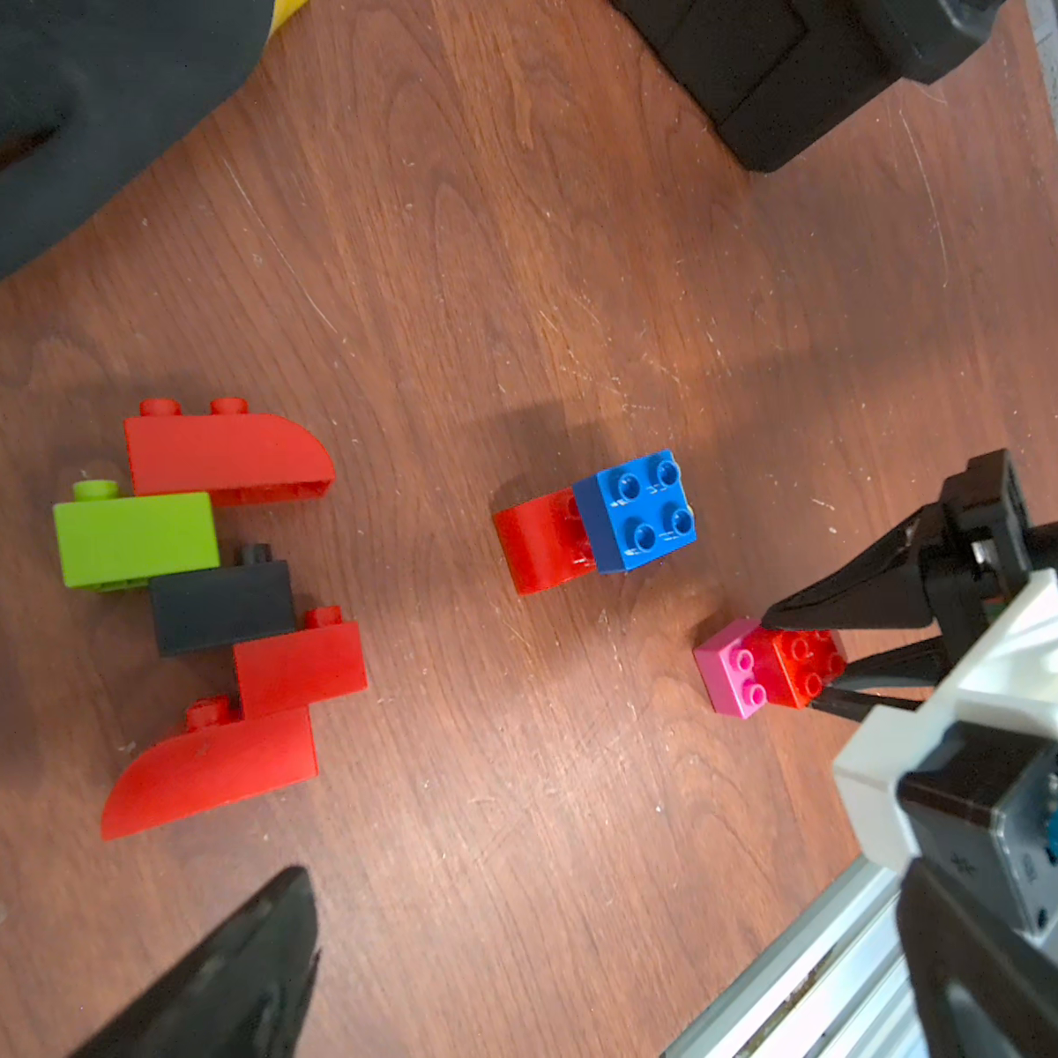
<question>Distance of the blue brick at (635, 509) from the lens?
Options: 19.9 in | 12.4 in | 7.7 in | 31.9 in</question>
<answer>7.7 in</answer>
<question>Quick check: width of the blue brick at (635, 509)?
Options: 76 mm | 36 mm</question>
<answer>36 mm</answer>
